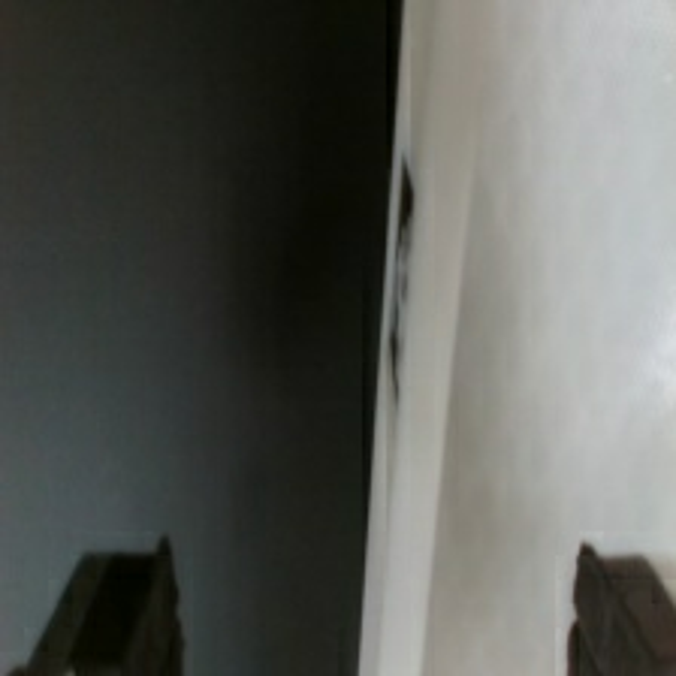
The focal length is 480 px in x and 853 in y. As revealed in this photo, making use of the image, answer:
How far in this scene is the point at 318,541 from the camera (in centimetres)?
10.7

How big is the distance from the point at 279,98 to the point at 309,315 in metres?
0.024

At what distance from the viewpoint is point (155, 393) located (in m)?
0.100

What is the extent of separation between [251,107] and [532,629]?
0.284ft

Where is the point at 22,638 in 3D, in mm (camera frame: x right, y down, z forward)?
(-78, 42, 115)

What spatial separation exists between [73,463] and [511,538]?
95 mm

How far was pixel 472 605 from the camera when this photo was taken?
10.5cm

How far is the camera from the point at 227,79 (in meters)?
0.086

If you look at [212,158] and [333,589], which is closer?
[212,158]

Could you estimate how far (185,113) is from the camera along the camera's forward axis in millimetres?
87

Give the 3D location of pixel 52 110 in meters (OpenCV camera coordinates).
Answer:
(-0.053, -0.023, 0.088)

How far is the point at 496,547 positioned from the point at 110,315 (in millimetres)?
85

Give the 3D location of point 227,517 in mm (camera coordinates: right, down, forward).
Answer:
(-26, 23, 107)

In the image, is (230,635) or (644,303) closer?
(644,303)

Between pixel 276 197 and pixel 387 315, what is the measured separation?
0.025 meters

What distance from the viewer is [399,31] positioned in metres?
0.083

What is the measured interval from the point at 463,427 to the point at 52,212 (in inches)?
3.31

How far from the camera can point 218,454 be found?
0.103 meters

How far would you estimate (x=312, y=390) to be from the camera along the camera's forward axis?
0.099m

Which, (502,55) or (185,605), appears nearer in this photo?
(502,55)

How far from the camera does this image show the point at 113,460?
0.342ft
